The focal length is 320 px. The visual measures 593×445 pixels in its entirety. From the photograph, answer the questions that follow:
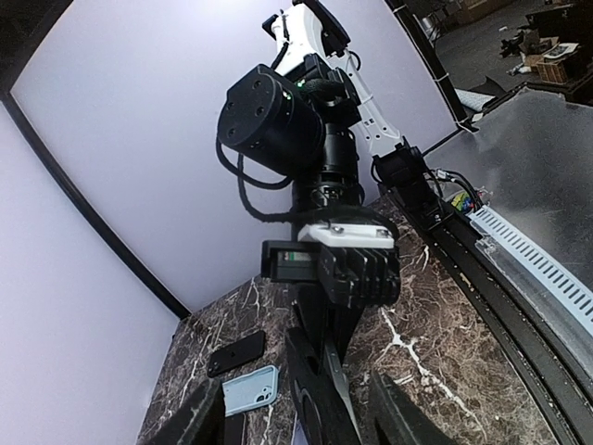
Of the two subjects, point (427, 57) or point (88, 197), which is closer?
point (427, 57)

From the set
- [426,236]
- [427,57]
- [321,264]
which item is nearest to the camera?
[321,264]

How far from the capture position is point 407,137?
77.4 cm

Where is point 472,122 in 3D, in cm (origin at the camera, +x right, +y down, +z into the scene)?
(49.0, -26.9, 72.5)

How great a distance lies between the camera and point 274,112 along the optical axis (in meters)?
0.19

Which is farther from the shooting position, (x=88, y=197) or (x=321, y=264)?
(x=88, y=197)

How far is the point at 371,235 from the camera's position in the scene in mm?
159

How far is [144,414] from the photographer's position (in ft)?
2.05

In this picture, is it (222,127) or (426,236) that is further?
(426,236)

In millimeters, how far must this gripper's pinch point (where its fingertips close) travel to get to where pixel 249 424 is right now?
426

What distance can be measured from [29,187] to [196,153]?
1.652 feet

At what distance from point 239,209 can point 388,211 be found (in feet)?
1.29

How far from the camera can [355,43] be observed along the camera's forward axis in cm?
67.3

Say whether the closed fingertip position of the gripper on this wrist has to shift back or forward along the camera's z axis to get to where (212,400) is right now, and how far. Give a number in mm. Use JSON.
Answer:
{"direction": "back", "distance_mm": 17}

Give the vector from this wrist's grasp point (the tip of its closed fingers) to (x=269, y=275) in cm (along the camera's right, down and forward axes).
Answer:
(-1.6, -1.7, 13.2)

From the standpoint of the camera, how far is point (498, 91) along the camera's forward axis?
249.4 centimetres

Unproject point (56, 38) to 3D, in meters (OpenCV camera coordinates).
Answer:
(-0.665, -0.529, 0.630)

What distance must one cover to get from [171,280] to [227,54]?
68.4 centimetres

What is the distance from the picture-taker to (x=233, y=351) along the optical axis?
607mm

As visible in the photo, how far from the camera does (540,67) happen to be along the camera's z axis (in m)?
2.10

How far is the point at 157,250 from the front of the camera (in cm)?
91.0

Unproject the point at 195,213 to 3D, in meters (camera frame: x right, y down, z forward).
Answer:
(-0.257, -0.028, 0.857)

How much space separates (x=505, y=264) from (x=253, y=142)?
14.76 inches

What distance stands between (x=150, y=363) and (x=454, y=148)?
0.97m

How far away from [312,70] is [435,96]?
1.932ft

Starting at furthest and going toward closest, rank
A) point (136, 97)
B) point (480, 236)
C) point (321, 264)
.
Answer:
point (136, 97), point (480, 236), point (321, 264)

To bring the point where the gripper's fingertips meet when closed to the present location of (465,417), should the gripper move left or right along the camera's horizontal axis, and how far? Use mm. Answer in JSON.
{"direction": "right", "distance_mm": 180}
